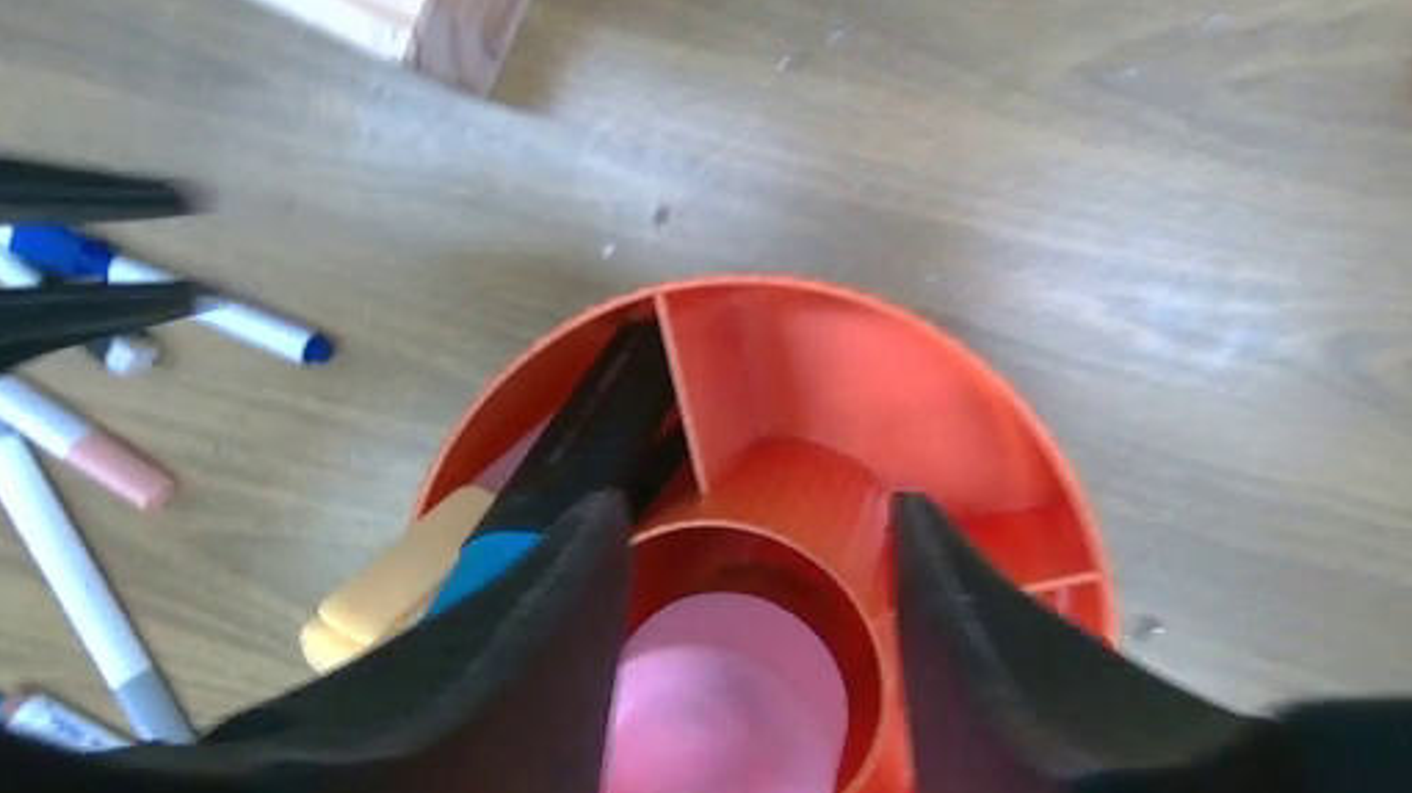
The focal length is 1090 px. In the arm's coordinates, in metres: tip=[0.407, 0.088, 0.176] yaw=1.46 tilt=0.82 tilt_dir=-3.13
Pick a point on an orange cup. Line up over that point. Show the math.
Orange cup: at (827, 404)
Going straight down, the gripper lands at: (850, 422)
Gap right in the picture: about -0.006 m
Gap up in the picture: about 0.004 m
Picture right, in the arm's axes = (cos(yaw), sin(yaw)) = (cos(1.46), sin(1.46)) = (0.111, 0.994)
Picture up, in the arm's axes = (-sin(yaw), cos(yaw)) = (-0.994, 0.111)
Move = gap right * picture right + gap up * picture up = -0.006 * (0.111, 0.994) + 0.004 * (-0.994, 0.111) = (-0.005, -0.006) m
Goal = tip + move = (0.407, 0.088) + (-0.005, -0.006) = (0.402, 0.082) m
Length of the move = sqrt((-0.005)^2 + (-0.006)^2) = 0.008 m
Lined up before the move (within 0.02 m)? 0.008 < 0.02, so yes
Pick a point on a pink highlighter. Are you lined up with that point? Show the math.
Pink highlighter: at (728, 717)
Going straight down, the gripper lands at: (850, 422)
Gap right in the picture: about -0.007 m
Gap up in the picture: about -0.031 m
Picture right, in the arm's axes = (cos(yaw), sin(yaw)) = (cos(1.46), sin(1.46)) = (0.111, 0.994)
Picture up, in the arm's axes = (-sin(yaw), cos(yaw)) = (-0.994, 0.111)
Move = gap right * picture right + gap up * picture up = -0.007 * (0.111, 0.994) + (-0.031) * (-0.994, 0.111) = (0.030, -0.010) m
Goal = tip + move = (0.407, 0.088) + (0.030, -0.010) = (0.437, 0.078) m
Length of the move = sqrt(0.030^2 + (-0.010)^2) = 0.032 m
Lined up (within 0.02 m)? 0.032 >= 0.02, so no
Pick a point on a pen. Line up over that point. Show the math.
Pen: at (64, 252)
Going straight down, the gripper lands at: (850, 422)
Gap right in the picture: about -0.240 m
Gap up in the picture: about 0.050 m
Picture right, in the arm's axes = (cos(yaw), sin(yaw)) = (cos(1.46), sin(1.46)) = (0.111, 0.994)
Picture up, in the arm's axes = (-sin(yaw), cos(yaw)) = (-0.994, 0.111)
Move = gap right * picture right + gap up * picture up = -0.240 * (0.111, 0.994) + 0.050 * (-0.994, 0.111) = (-0.076, -0.233) m
Goal = tip + move = (0.407, 0.088) + (-0.076, -0.233) = (0.331, -0.145) m
Length of the move = sqrt((-0.076)^2 + (-0.233)^2) = 0.245 m
Lined up before the move (within 0.02 m)? 0.245 >= 0.02, so no
